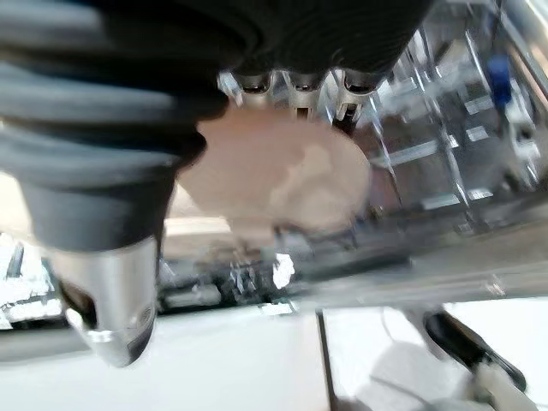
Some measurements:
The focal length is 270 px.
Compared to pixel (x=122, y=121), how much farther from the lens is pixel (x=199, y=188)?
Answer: 6.8 centimetres
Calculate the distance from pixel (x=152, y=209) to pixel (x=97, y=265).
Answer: 1.9 centimetres
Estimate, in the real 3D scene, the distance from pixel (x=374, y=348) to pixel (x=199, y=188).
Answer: 73.6 centimetres
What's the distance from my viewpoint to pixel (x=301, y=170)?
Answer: 12.1 centimetres
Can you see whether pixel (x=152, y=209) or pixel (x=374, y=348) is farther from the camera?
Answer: Pixel (x=374, y=348)
